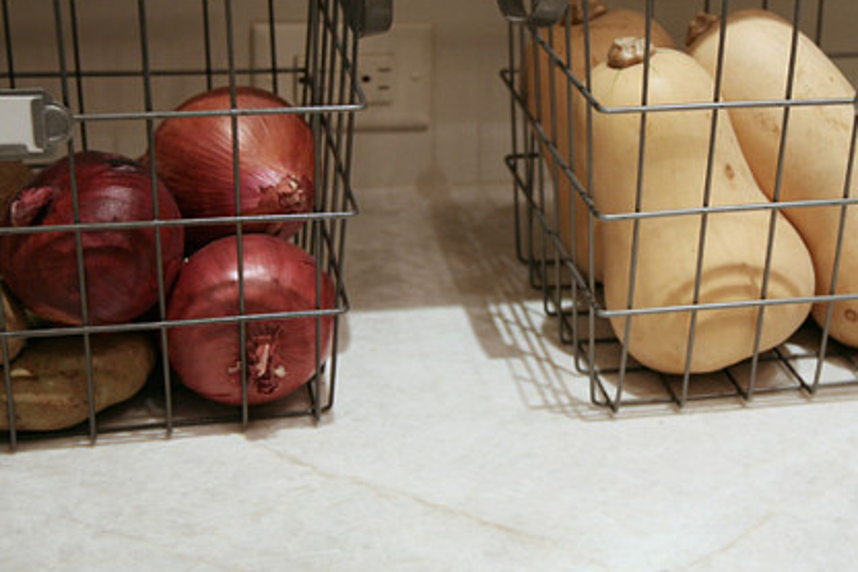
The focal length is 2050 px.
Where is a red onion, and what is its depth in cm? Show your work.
Pixel: (102, 248)
Opposite edges: (5, 281), (172, 201)
Apparent span = sqrt((172 - 5)^2 + (281 - 201)^2) = 185 px
True span ≈ 8.8 cm
Depth = focal length * true span / apparent span = 2050 * 8.8 / 185 = 97.5 cm
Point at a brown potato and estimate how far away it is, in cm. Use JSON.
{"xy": [60, 380], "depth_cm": 99.2}
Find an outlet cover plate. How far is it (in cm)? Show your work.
Pixel: (372, 60)
Opposite edges: (252, 27), (432, 89)
Apparent span = sqrt((432 - 252)^2 + (89 - 27)^2) = 190 px
True span ≈ 12.0 cm
Depth = focal length * true span / apparent span = 2050 * 12.0 / 190 = 129.5 cm
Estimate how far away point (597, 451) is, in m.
1.008
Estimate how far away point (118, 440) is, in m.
1.006
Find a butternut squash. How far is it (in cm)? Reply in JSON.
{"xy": [823, 180], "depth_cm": 106.7}
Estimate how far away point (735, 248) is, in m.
1.036
